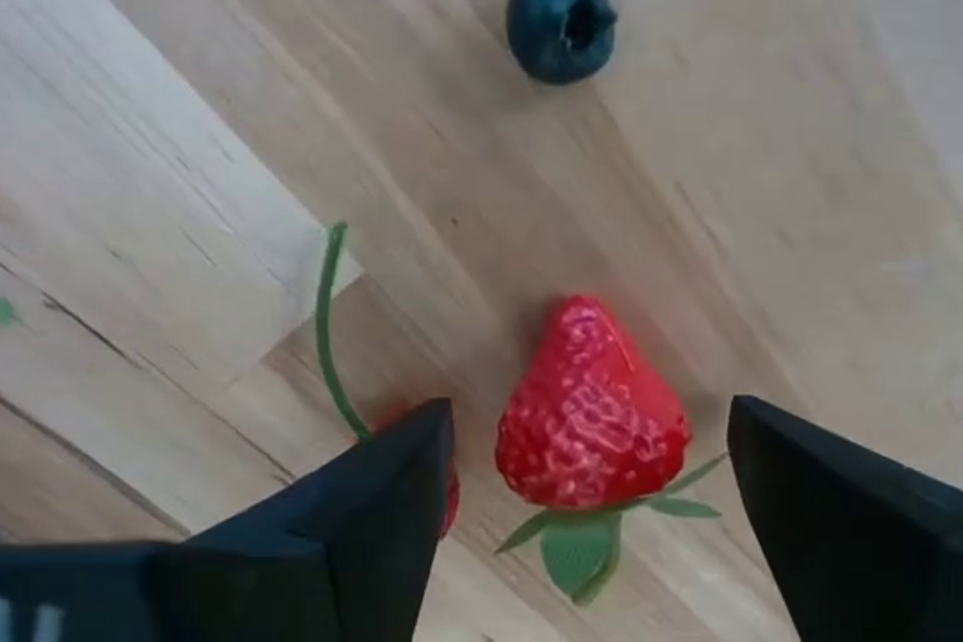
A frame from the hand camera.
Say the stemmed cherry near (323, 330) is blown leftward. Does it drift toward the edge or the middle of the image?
the edge
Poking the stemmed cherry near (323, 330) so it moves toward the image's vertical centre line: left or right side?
left
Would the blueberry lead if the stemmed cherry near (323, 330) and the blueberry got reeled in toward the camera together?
yes
